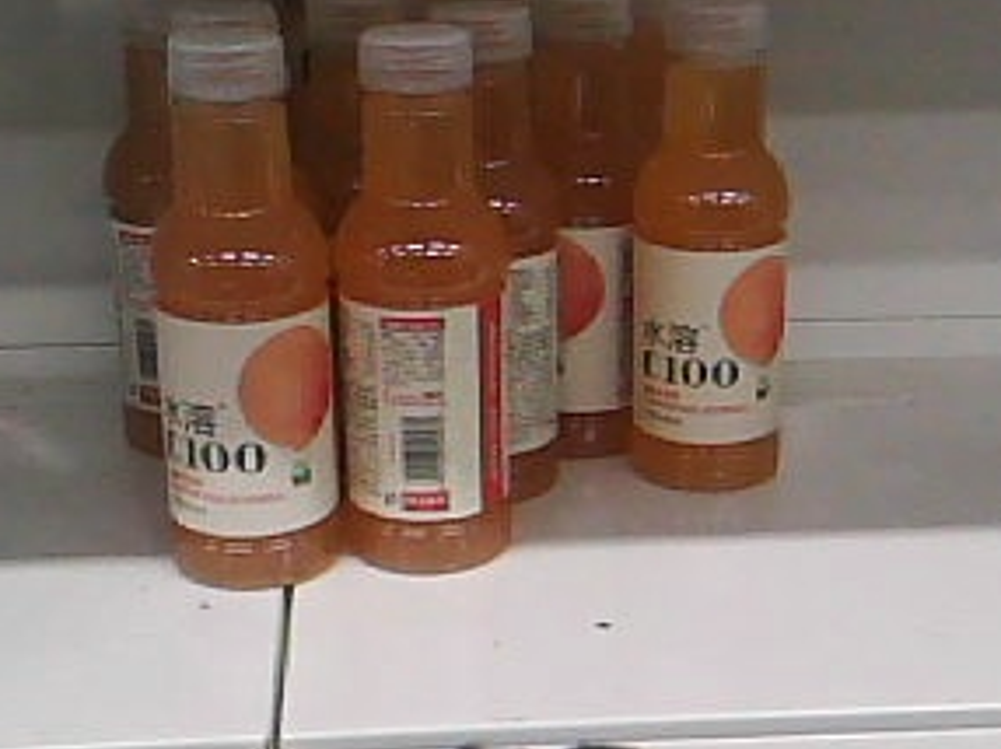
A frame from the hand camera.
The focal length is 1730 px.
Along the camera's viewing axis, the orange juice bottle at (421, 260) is 0.610 meters out.
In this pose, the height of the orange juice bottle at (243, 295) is 0.193 meters.
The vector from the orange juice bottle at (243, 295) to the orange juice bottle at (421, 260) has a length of 0.063 meters.
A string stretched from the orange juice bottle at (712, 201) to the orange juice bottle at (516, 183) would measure 0.084 meters.
